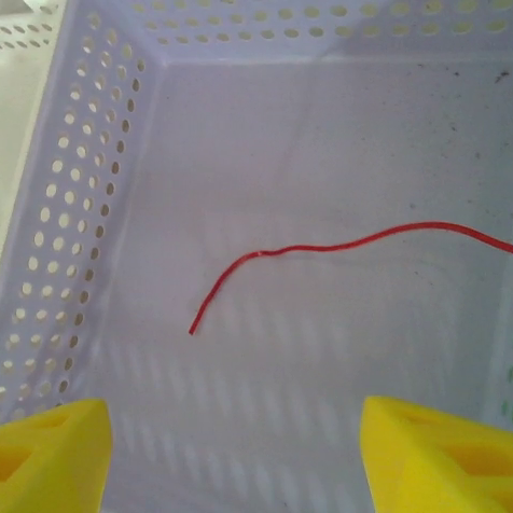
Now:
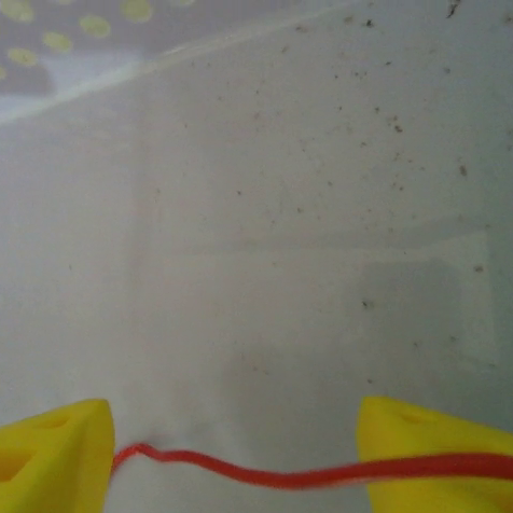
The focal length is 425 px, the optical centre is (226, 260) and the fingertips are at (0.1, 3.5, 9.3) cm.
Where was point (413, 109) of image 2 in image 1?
[463, 121]
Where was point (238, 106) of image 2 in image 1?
[374, 95]
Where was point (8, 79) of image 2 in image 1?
[228, 42]
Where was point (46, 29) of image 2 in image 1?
[266, 27]
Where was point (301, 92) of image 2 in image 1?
[411, 97]
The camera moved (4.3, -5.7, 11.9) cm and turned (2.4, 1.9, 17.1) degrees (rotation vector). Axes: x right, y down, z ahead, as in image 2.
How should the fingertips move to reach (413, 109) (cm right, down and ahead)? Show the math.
Same point in image 1: (463, 121)
Lens distortion: small, but the point shifts too little to triangulate reliably
Estimated depth ≈ 10.8 cm
Right of the camera = (x − centre x) × depth ÷ focal length = (413 − 226) × 10.8 ÷ 425 = 4.8 cm
Down from the camera = (y − centre y) × depth ÷ focal length = (109 − 260) × 10.8 ÷ 425 = -3.8 cm
From the fingertips = (right, down, depth) − fingertips = (4.8, -3.8, 10.8) − (0.1, 3.5, 9.3) = (4.7, -7.3, 1.5) cm
Between the fingers? no
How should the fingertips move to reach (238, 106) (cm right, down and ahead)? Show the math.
Same point in image 1: (374, 95)
Lens distortion: small
With the camera's turn undone = (374, 95) rotated by (-2.4, -1.9, -17.1) degrees = (305, 83)
Shift in x = 305 − 238 = 67 px
Pixels from centre = 305 − 226 = 79 px
Depth = (focal length × move right − pixels from centre × move ahead) ÷ shift = (425 × 4.3 − 79 × 11.9) ÷ 67 = (1827.5 − 940.1) ÷ 67 = 887.4 ÷ 67 = 13.2 cm
Right of the camera = (x − centre x) × depth ÷ focal length = (238 − 226) × 13.2 ÷ 425 = 0.4 cm
Down from the camera = (y − centre y) × depth ÷ focal length = (106 − 260) × 13.2 ÷ 425 = -4.8 cm
From the fingertips = (right, down, depth) − fingertips = (0.4, -4.8, 13.2) − (0.1, 3.5, 9.3) = (0.3, -8.3, 3.9) cm
Between the fingers? no
